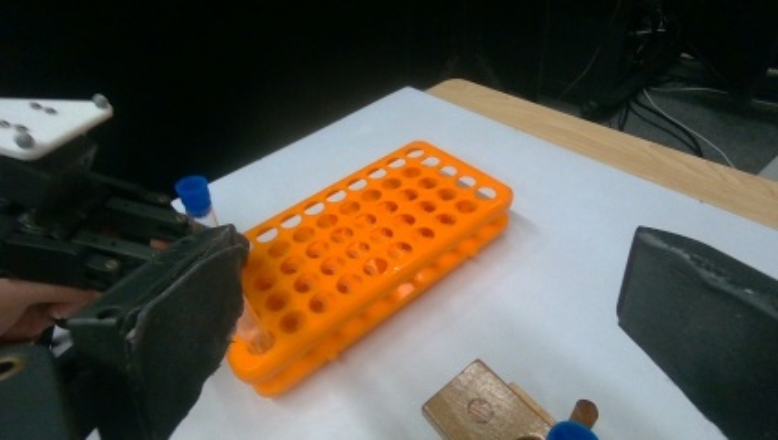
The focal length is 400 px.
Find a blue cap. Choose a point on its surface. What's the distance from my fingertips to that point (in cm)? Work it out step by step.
Where the fingertips would meet: at (419, 242), depth ≈ 11.2 cm
Blue cap: at (193, 191), depth ≈ 21.1 cm
Ahead = object depth - fingertip depth = 21.1 - 11.2 = 9.9 cm
Right of the fingertips ≈ -11.2 cm
Down from the fingertips ≈ -2.1 cm
Total distance = √(ahead² + right² + down²) = √(9.9² + (-11.2)² + (-2.1)²) = 15.1 cm
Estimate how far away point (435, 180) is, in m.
0.350
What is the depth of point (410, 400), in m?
0.258
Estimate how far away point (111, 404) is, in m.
0.058
